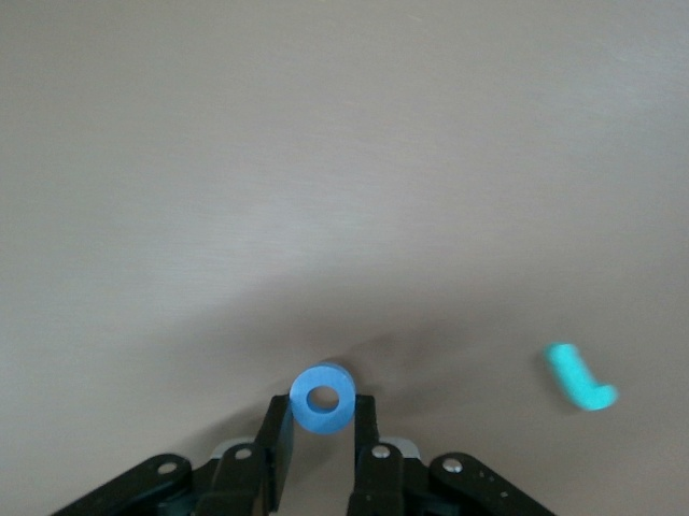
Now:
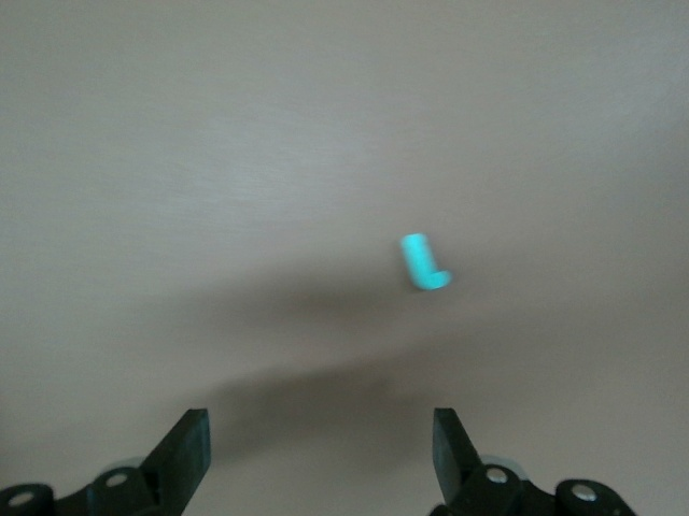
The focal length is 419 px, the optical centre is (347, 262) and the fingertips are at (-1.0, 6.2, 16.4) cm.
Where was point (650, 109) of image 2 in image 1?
out of view
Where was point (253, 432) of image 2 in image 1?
out of view
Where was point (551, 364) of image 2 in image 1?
out of view
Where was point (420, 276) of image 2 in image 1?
[578, 393]
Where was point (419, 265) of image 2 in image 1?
[574, 379]
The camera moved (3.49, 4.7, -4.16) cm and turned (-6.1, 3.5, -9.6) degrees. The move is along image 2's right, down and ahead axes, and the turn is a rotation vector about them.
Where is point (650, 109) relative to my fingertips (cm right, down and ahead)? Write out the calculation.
In image 1: out of view, so can't triangulate
Depth by eye ≈ 24.5 cm
Right of the camera ≈ 17.9 cm
Down from the camera ≈ -9.1 cm
Offset = (right, down, depth) - fingertips = (17.9, -9.1, 24.5) - (-1.0, 6.2, 16.4) = (18.9, -15.3, 8.1) cm
Would closing now pinch that exact spot? no
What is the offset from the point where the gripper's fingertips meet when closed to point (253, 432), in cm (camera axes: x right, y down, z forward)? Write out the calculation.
In image 1: out of view, so can't triangulate
Depth by eye ≈ 22.9 cm
Right of the camera = (x - centre x) × depth / focal length = (253 - 347) × 22.9 / 419 = -5.1 cm
Down from the camera = (y - centre y) × depth / focal length = (432 - 262) × 22.9 / 419 = 9.3 cm
Offset = (right, down, depth) - fingertips = (-5.1, 9.3, 22.9) - (-1.0, 6.2, 16.4) = (-4.1, 3.1, 6.5) cm
Would closing now pinch that exact spot? no
